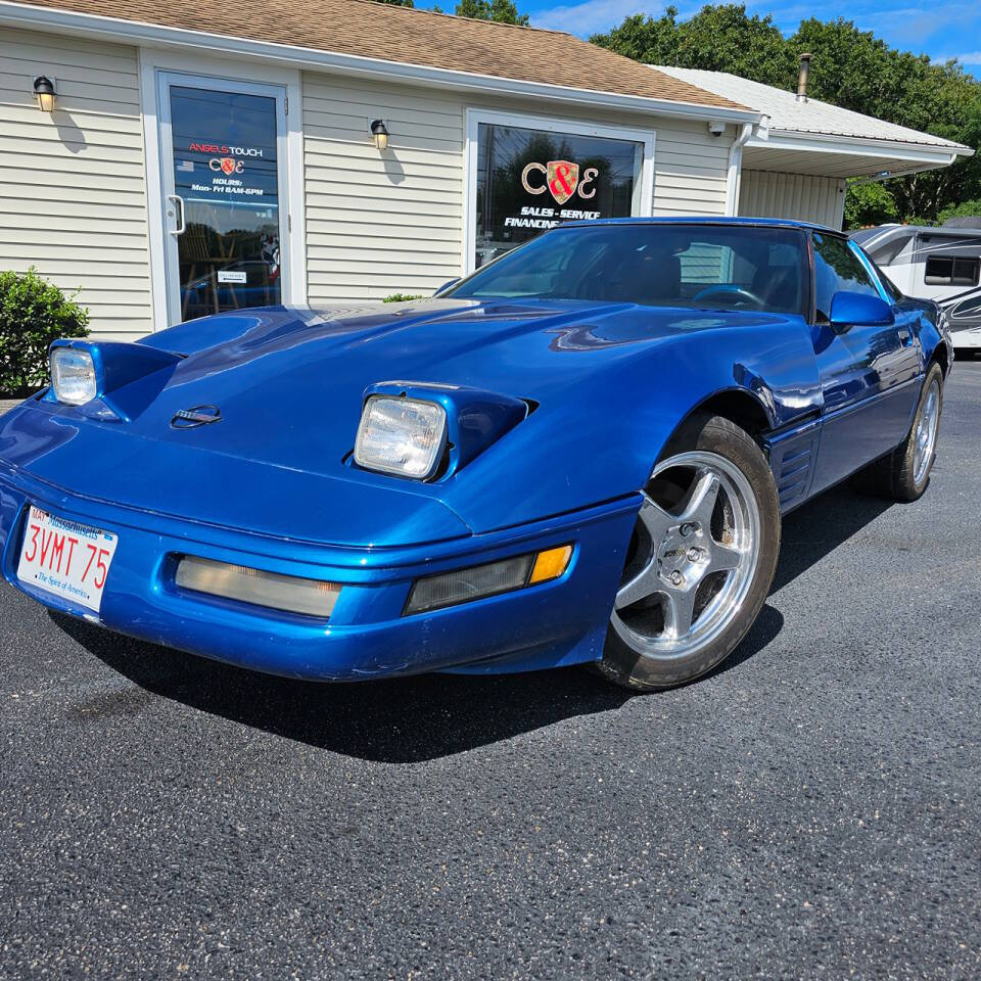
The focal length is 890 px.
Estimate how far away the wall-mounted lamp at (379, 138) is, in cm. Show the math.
Edges: (375, 119), (385, 150)
Physical size: about 31.8 cm
Size in pixels = sqrt((385 - 375)^2 + (150 - 119)^2) = 33 px
Depth = focal length * physical size / size in pixels = 890 * 31.8 / 33 = 857.6 cm
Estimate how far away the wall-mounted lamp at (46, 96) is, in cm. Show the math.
Edges: (44, 75), (45, 112)
Physical size: about 30.1 cm
Size in pixels = sqrt((45 - 44)^2 + (112 - 75)^2) = 37 px
Depth = focal length * physical size / size in pixels = 890 * 30.1 / 37 = 724.0 cm
